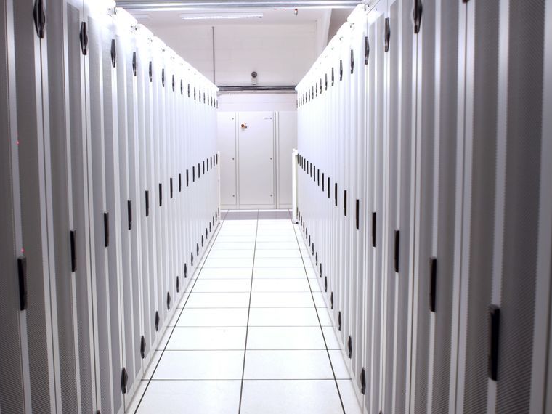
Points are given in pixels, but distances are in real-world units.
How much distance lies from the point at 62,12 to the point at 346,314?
8.31 ft

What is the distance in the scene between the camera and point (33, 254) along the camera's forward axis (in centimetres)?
187

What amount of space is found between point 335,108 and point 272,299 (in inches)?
81.1

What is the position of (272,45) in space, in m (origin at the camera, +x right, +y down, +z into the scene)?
(-0.09, -3.30, 11.50)

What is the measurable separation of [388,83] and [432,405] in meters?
1.29

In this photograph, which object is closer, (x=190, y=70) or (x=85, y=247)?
(x=85, y=247)

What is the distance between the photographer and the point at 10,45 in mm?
1642

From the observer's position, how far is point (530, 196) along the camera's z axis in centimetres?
112

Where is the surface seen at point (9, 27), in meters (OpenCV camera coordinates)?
(-0.79, -0.53, 1.63)

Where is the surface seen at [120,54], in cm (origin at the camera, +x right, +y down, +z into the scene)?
(-83, -82, 297)

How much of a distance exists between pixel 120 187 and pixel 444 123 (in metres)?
1.88

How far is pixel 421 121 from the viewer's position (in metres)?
1.90

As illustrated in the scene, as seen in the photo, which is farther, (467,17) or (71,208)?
(71,208)

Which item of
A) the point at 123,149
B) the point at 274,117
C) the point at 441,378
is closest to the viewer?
the point at 441,378

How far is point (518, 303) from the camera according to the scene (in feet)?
3.93

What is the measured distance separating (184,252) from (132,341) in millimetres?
2329

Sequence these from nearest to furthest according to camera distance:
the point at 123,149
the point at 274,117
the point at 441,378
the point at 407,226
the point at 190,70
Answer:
the point at 441,378
the point at 407,226
the point at 123,149
the point at 190,70
the point at 274,117

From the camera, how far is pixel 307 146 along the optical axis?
7208 mm

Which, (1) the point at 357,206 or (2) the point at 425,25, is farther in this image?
(1) the point at 357,206

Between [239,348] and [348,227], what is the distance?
1.24 m

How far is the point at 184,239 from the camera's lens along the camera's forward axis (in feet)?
18.2

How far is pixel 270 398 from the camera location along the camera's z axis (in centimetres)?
331

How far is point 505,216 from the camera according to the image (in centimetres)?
124
